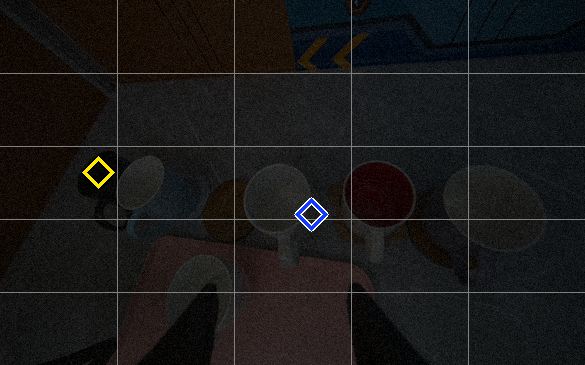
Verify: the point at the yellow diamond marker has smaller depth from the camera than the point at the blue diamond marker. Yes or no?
no
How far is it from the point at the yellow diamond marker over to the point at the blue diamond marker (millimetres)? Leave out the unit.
402
